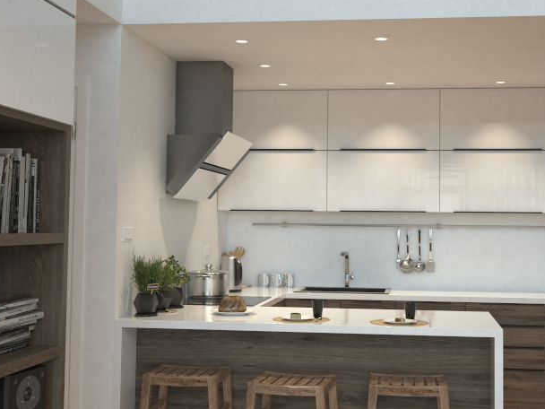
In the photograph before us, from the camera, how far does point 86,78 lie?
4.26 meters

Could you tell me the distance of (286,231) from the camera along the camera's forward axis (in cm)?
648

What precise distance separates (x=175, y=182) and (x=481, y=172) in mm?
2406

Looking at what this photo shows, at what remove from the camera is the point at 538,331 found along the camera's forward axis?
18.2ft

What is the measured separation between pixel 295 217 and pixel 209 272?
138cm

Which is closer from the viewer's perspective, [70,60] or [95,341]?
[70,60]

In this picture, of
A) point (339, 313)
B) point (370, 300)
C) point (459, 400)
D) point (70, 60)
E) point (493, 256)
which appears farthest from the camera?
point (493, 256)

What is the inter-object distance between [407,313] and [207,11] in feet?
6.22

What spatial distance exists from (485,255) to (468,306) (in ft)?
2.30

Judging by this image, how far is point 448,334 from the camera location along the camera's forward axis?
3892 mm

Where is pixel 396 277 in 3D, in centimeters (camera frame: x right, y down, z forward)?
(99, 58, 631)

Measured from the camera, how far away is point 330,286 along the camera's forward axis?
6.41 meters

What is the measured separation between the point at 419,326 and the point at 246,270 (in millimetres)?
2769

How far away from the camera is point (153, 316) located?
435 centimetres

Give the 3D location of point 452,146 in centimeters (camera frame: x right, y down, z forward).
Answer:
(136, -44, 595)

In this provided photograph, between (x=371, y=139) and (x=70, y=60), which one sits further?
(x=371, y=139)

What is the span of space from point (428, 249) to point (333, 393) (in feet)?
8.33

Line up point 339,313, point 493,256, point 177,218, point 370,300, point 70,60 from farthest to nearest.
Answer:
point 493,256
point 370,300
point 177,218
point 339,313
point 70,60

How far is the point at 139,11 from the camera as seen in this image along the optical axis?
423 centimetres

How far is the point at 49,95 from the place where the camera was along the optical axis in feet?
8.82

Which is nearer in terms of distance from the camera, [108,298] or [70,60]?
[70,60]

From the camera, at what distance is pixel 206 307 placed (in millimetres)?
4828

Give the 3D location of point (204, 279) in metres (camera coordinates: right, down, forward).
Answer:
(-0.44, 0.49, 5.26)
